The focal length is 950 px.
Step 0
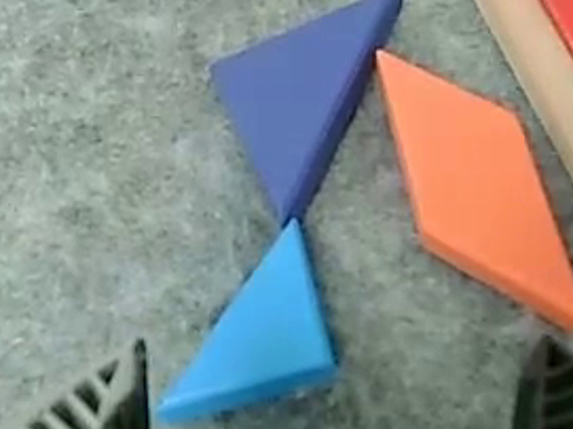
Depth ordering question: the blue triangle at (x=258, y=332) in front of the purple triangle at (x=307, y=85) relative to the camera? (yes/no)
yes
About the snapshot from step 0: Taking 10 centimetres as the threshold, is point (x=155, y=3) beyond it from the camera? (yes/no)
yes
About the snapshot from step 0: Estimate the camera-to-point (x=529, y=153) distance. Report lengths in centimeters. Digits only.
20
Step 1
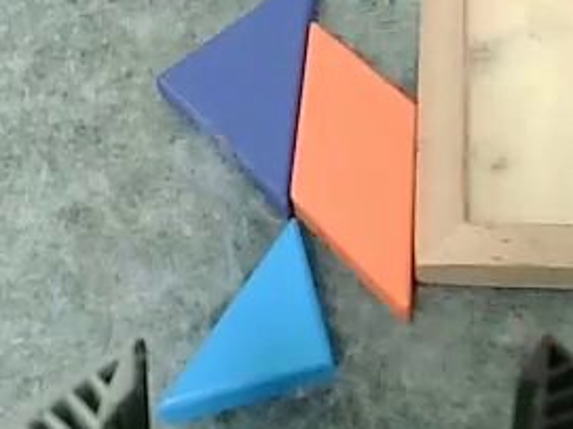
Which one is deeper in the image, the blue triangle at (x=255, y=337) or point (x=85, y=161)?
point (x=85, y=161)
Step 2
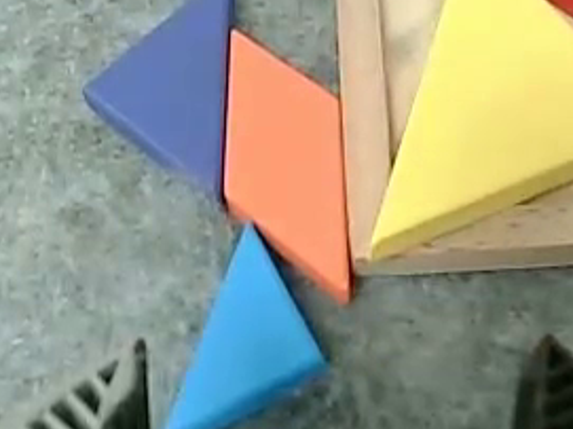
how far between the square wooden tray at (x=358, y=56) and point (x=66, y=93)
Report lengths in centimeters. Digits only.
7
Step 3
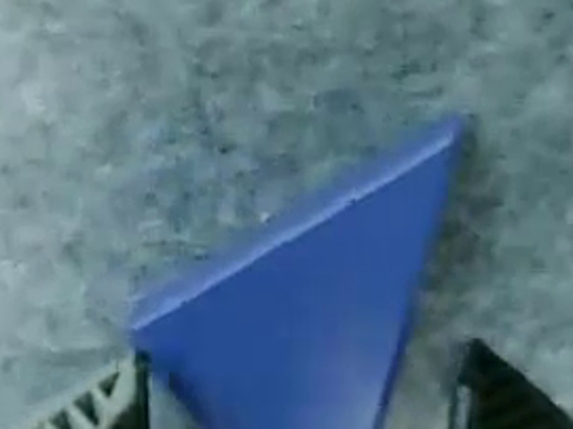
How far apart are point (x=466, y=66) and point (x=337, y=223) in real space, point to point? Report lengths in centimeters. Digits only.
3
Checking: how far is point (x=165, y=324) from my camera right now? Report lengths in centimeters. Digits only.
13
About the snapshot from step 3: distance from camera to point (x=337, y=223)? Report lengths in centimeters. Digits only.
12
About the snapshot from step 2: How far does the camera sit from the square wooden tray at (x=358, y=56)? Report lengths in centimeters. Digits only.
22
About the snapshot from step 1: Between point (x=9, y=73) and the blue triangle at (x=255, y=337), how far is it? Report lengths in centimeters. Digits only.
10
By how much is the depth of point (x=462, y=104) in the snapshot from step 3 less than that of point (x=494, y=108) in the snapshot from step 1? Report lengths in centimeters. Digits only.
7
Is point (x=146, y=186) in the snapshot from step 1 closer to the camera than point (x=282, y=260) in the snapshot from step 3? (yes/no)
no
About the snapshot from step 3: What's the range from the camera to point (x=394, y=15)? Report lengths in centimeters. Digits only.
14
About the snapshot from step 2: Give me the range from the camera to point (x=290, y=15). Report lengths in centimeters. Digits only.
23
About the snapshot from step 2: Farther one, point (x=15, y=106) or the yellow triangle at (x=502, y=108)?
point (x=15, y=106)
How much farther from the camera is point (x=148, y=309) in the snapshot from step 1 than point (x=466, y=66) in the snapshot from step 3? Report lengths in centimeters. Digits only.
6
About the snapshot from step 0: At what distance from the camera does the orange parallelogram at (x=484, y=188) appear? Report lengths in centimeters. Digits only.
19
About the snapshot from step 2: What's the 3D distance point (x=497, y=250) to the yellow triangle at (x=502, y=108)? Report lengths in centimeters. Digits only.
3
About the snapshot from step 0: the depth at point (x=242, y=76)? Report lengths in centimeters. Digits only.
22
